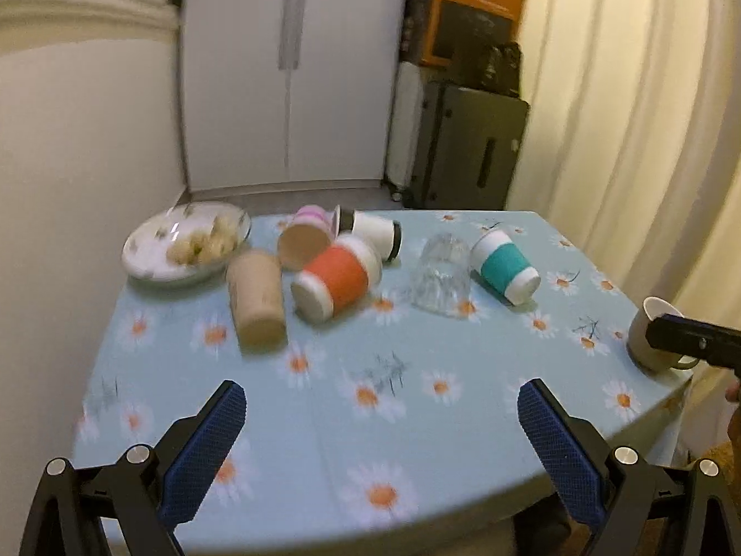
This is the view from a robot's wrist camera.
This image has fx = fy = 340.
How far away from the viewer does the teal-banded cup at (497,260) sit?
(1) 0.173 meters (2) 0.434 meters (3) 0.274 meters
(2) 0.434 meters
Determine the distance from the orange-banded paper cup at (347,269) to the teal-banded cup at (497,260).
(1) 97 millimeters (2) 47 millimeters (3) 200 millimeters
(3) 200 millimeters
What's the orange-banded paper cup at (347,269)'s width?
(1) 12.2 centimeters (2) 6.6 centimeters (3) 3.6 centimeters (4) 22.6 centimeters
(2) 6.6 centimeters
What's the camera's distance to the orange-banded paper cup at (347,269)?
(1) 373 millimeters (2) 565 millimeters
(1) 373 millimeters
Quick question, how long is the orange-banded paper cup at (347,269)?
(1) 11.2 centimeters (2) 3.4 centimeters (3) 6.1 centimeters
(1) 11.2 centimeters
